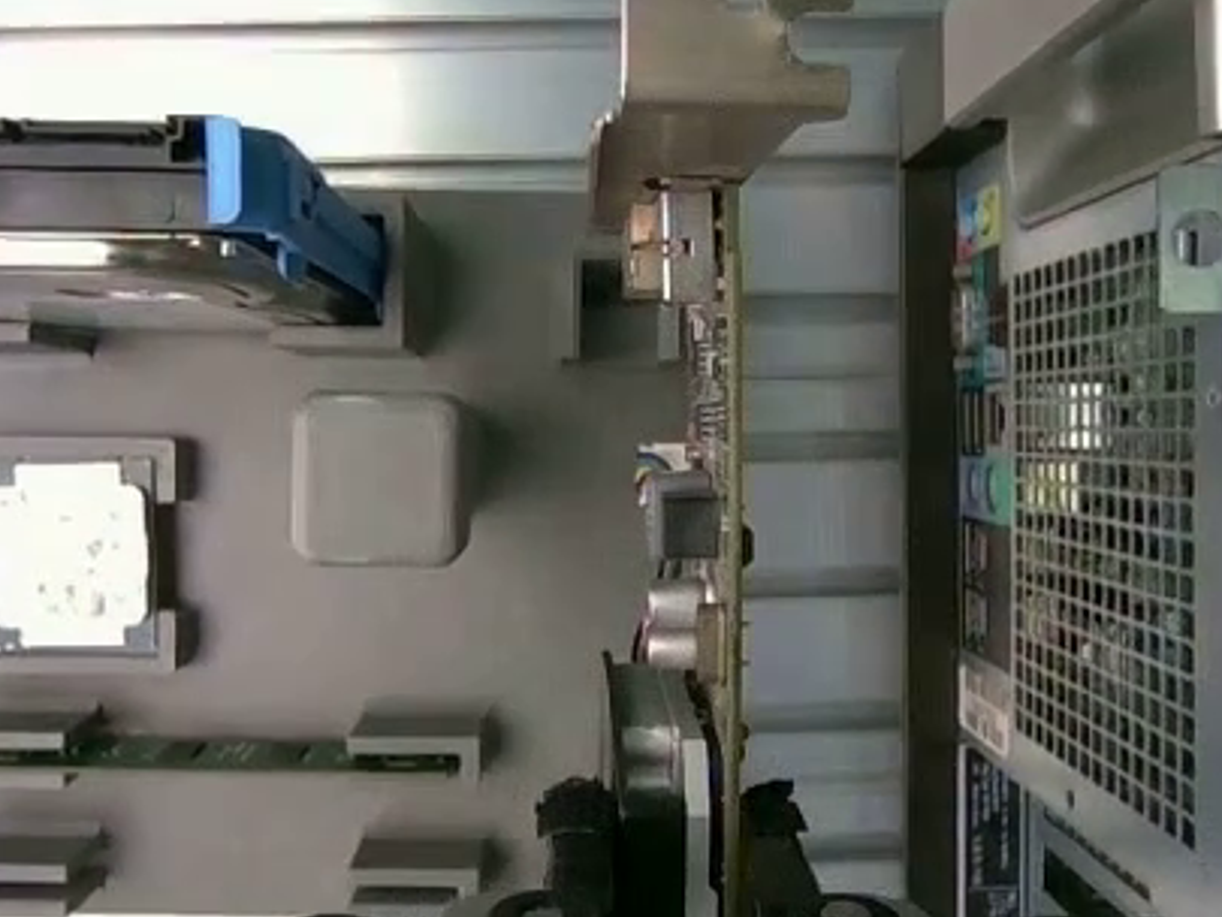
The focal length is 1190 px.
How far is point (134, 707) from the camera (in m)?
0.337
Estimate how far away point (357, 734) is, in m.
0.320
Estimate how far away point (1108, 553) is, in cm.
23.8
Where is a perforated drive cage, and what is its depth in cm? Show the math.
Location: (1102, 363)
Edges: (1102, 248), (1102, 788)
Size in the image = 788 - 248 = 540 px
True size ≈ 11.0 cm
Distance from the camera = focal length * true size / size in the image = 1190 * 11.0 / 540 = 24.2 cm
